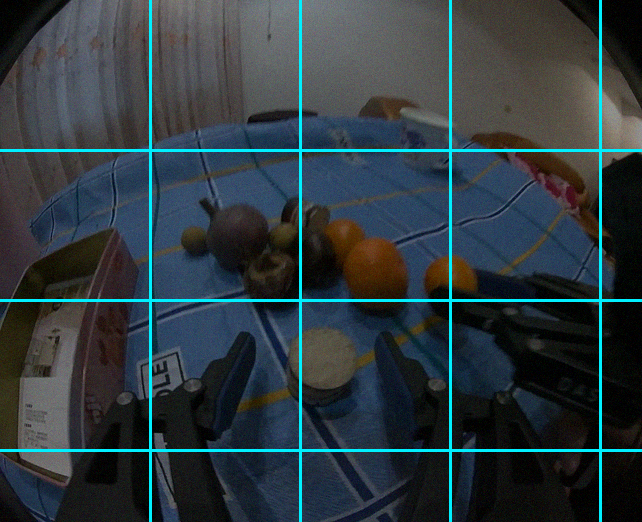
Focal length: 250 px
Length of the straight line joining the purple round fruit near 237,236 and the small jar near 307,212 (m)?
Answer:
0.061 m
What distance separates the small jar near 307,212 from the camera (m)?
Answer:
0.194 m
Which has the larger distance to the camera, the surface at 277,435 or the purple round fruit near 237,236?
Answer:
the purple round fruit near 237,236
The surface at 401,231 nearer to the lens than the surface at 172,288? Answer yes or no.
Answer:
no
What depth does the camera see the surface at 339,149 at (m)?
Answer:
0.378 m
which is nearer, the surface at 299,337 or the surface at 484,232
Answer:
the surface at 299,337
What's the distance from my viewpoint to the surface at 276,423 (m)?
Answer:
0.108 m
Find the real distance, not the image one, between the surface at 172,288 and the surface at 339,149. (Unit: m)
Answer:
0.342 m
